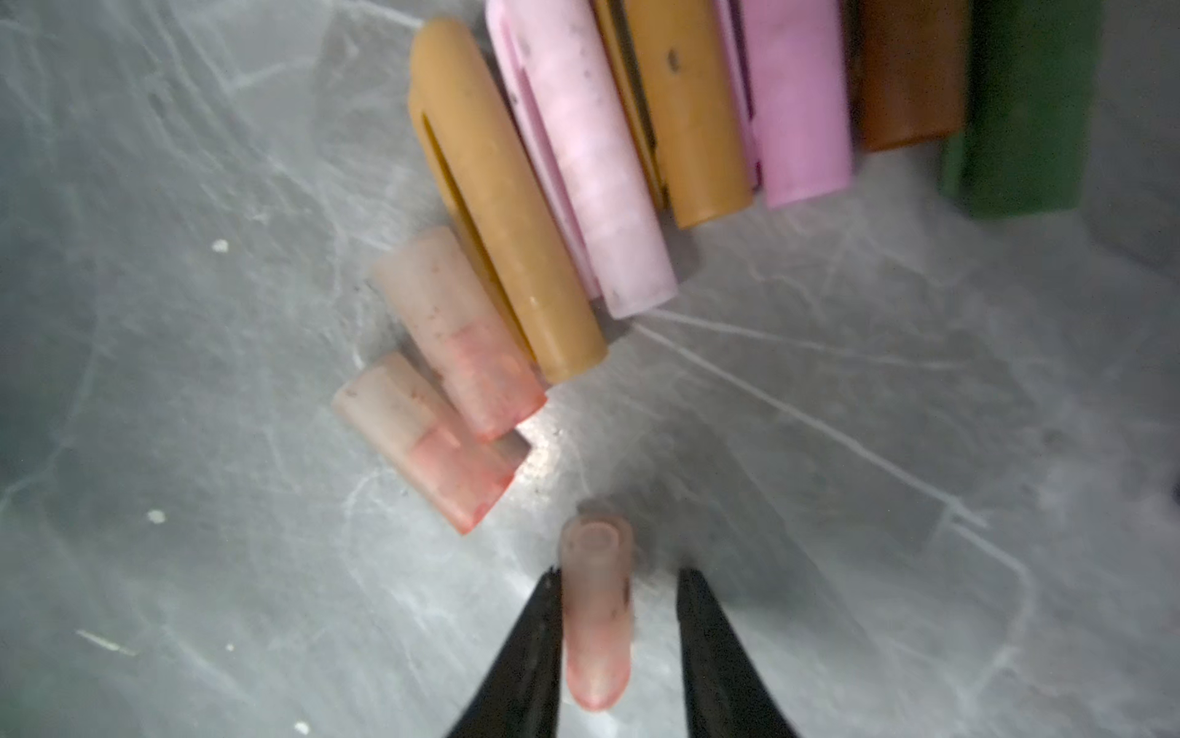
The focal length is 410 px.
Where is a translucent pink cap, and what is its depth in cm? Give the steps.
Pixel: (424, 278)
Opposite edges: (424, 356), (498, 313)
Size in pixels = √((498 - 424)² + (356 - 313)²) = 86 px
Real size ≈ 1.5 cm
Distance from the camera = focal length × real size / size in pixels = 410 × 1.5 / 86 = 7.2 cm
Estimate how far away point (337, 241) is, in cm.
8.6
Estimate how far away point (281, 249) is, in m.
0.087
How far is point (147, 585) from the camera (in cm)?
11.4
